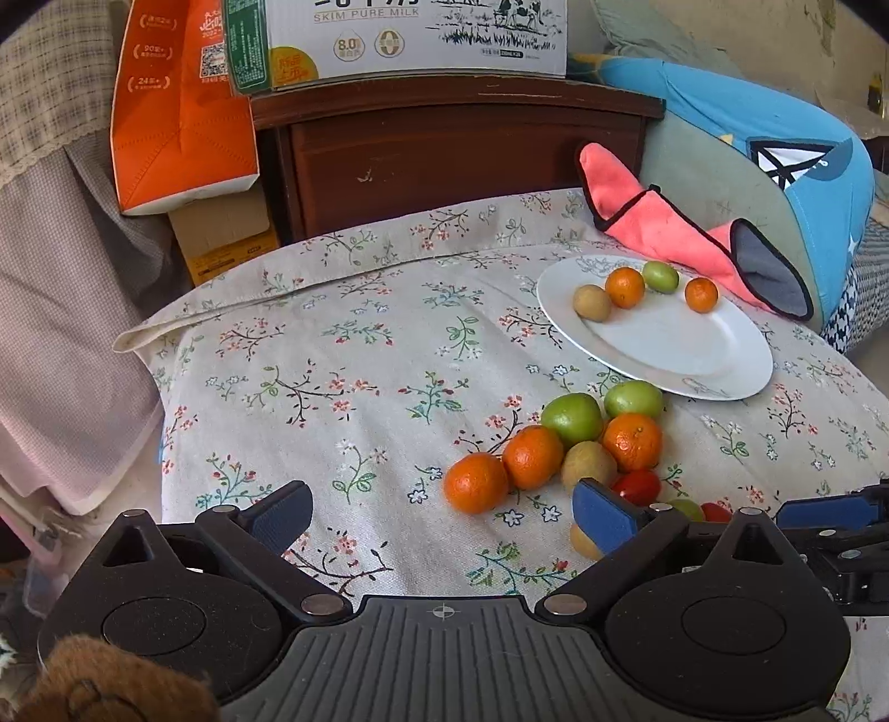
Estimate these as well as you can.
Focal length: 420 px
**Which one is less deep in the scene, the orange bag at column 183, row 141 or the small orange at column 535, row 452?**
The small orange.

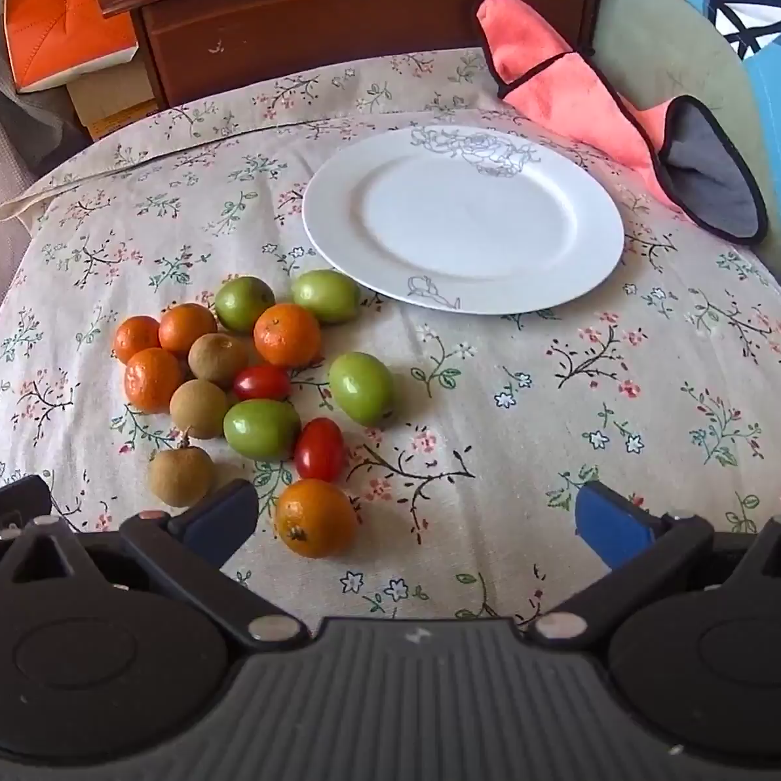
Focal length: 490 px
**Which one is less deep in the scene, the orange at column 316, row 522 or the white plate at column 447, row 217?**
The orange.

